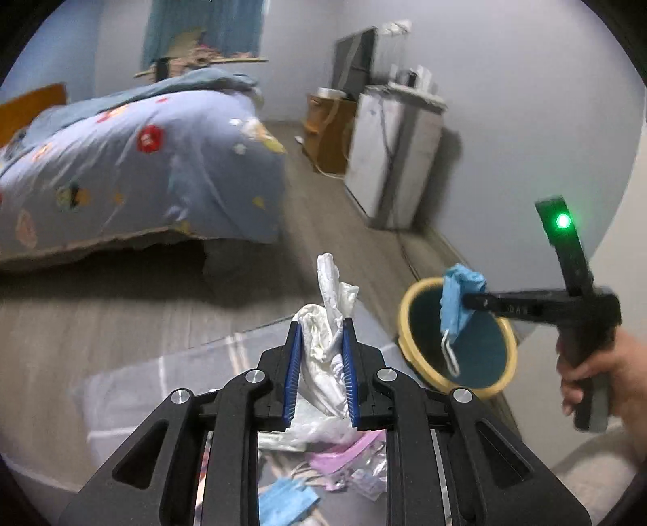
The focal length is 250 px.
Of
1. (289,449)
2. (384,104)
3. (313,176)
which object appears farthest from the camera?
(313,176)

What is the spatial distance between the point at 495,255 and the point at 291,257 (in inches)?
29.21

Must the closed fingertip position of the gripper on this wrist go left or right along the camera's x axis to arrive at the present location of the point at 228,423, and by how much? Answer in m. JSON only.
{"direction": "left", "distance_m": 0.026}

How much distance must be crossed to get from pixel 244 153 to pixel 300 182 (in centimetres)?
90.1

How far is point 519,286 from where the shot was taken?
2.098ft

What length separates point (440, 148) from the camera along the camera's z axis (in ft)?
3.06

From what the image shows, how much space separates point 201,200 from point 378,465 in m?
0.61

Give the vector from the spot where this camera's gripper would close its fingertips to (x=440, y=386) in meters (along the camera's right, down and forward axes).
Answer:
(0.169, 0.138, 0.171)

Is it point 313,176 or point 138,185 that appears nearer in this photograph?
point 138,185

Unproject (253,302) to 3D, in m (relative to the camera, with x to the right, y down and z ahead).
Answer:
(-0.206, 0.105, 0.703)

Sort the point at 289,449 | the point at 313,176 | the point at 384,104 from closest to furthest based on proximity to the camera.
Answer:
the point at 289,449
the point at 384,104
the point at 313,176

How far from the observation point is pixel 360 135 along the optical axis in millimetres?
1058

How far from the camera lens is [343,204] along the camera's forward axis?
123.4 cm

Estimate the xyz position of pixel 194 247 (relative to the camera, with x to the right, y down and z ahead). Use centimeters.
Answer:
(-48.2, -7.1, 83.8)

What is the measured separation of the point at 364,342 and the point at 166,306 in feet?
1.94

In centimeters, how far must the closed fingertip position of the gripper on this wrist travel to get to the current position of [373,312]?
63.7

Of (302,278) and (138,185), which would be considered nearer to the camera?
(138,185)

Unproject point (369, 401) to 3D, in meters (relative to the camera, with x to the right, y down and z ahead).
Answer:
(0.015, 0.043, 0.071)

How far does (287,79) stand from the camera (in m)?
2.35

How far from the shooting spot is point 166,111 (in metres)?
0.45

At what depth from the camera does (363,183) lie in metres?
1.11

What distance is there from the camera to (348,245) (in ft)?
3.21

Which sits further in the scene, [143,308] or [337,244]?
[337,244]

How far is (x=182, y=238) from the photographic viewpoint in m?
0.63

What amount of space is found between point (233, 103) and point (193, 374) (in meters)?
0.64

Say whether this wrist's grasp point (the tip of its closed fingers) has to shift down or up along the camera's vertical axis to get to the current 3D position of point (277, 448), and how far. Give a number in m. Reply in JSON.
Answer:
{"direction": "down", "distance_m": 0.180}

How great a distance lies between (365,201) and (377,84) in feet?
2.32
